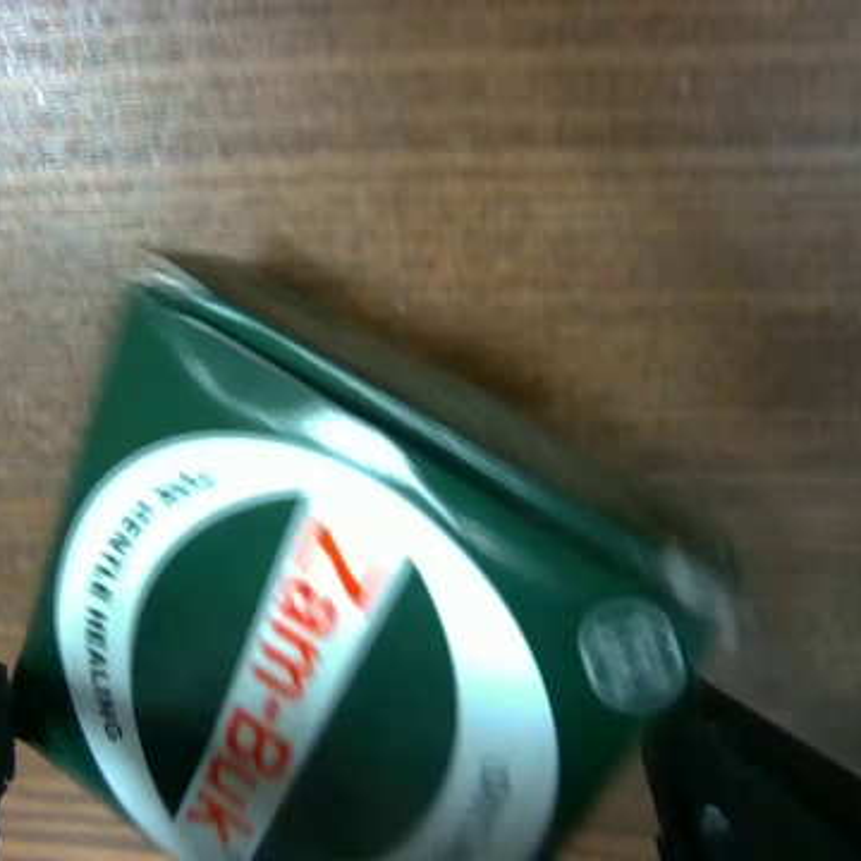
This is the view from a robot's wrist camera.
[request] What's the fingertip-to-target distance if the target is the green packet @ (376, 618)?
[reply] ~2.1 centimetres
